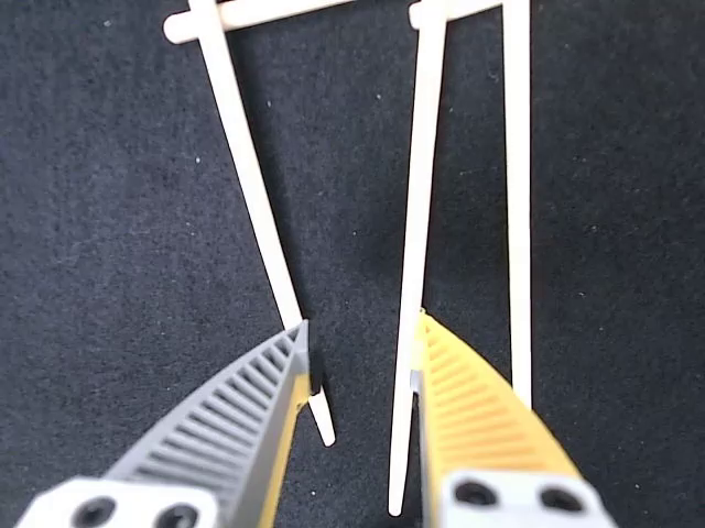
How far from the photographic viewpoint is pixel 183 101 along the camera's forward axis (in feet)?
0.413

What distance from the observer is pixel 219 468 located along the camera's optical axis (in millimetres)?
83

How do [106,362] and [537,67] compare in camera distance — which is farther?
[106,362]

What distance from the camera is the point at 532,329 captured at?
0.149m

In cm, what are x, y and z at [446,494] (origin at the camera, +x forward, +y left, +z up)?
(7.0, -1.5, -3.3)

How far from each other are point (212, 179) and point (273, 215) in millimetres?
19

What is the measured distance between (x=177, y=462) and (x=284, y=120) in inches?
3.24

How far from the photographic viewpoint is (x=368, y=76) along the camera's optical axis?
123 millimetres

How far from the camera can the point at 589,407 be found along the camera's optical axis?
15.9 centimetres

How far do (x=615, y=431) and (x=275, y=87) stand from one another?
0.148 meters

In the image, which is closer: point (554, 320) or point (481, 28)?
point (481, 28)

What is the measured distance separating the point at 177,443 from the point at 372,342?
74 mm

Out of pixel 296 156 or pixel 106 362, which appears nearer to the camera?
pixel 296 156

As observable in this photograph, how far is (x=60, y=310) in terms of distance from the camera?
14.8 cm

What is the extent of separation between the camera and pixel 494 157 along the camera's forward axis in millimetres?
130

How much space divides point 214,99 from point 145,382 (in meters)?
0.090

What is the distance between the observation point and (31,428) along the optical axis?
16.5 centimetres

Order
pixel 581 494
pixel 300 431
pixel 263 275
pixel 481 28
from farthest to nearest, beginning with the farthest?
pixel 300 431 > pixel 263 275 > pixel 481 28 > pixel 581 494

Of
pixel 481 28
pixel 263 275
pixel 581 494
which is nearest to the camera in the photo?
pixel 581 494

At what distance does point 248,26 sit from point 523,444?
0.350 feet

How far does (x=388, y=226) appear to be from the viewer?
5.40 inches

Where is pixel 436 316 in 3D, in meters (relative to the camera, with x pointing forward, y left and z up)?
(0.148, -0.028, -0.017)

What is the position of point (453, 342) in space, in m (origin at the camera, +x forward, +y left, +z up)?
(0.113, -0.025, -0.019)
